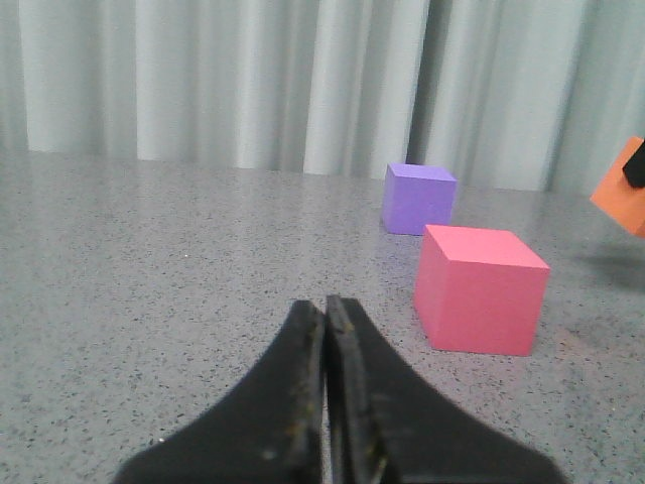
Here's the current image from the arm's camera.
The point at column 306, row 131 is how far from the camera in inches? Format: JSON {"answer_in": 27.9}
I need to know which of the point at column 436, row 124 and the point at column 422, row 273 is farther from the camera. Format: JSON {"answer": "point at column 436, row 124"}
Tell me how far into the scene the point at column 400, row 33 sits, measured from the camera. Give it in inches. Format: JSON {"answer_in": 26.1}
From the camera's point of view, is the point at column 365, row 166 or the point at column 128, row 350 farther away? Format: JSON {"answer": "point at column 365, row 166"}
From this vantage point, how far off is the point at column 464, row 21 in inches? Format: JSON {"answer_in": 25.7}
